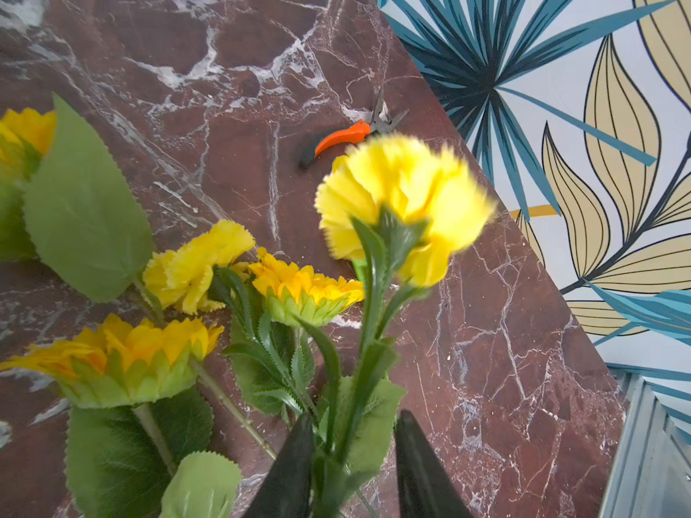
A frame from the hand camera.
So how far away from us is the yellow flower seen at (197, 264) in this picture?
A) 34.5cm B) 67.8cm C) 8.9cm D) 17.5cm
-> D) 17.5cm
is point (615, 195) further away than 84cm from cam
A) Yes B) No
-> B) No
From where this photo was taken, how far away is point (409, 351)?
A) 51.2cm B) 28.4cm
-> B) 28.4cm
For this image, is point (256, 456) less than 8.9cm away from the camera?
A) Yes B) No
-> B) No
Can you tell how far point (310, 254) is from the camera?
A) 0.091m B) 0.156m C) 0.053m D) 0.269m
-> D) 0.269m
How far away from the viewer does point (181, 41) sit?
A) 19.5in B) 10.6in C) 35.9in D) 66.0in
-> B) 10.6in
